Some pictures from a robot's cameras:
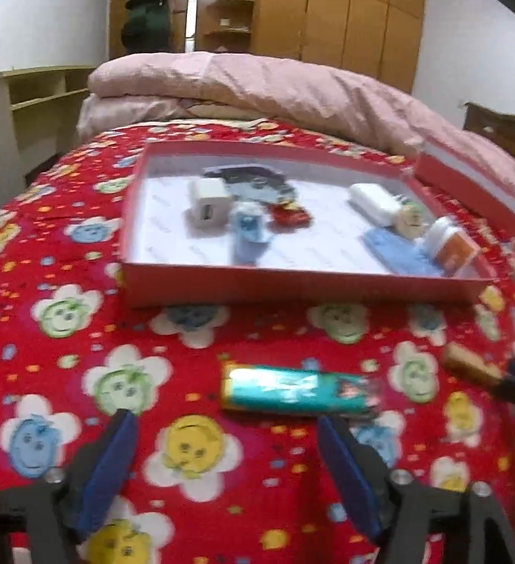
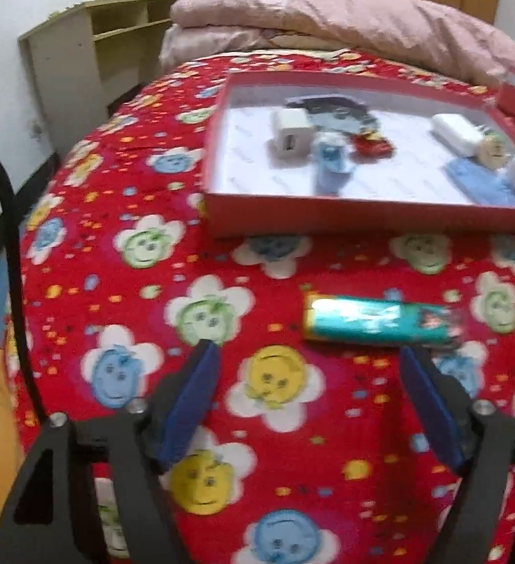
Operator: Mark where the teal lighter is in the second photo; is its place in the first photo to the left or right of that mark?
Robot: left
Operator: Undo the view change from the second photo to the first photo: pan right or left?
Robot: left
